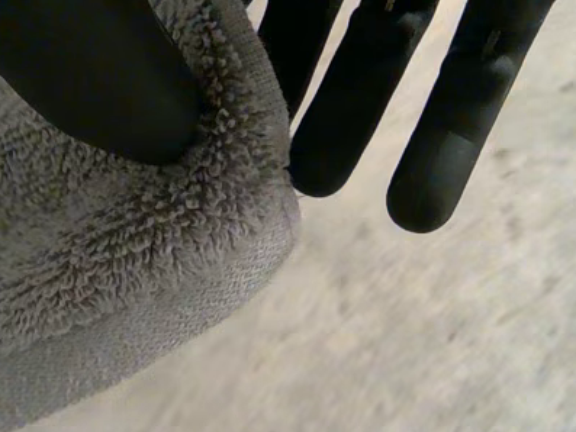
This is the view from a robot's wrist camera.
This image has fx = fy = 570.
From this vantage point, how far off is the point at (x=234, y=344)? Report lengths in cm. roughly 51.2 cm
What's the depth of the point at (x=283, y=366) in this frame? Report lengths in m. roughly 0.523 m
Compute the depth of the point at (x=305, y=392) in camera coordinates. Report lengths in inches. roughly 20.7 in
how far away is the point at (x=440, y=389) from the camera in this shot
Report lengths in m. roughly 0.572 m
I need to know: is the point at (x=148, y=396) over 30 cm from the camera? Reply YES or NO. YES
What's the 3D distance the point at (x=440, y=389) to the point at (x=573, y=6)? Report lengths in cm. roughly 46.0 cm
